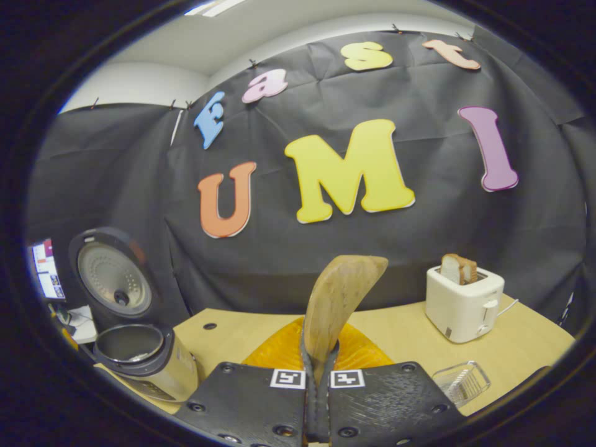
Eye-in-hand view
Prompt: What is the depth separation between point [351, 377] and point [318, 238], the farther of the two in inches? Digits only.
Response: 22.7

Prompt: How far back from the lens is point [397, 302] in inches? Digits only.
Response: 21.4

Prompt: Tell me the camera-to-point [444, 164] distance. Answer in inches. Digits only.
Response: 17.7

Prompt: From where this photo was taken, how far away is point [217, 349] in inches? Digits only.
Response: 17.6

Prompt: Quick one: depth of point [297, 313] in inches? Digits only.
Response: 27.0

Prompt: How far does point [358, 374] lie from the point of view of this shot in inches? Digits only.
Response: 2.3

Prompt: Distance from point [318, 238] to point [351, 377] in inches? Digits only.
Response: 22.8

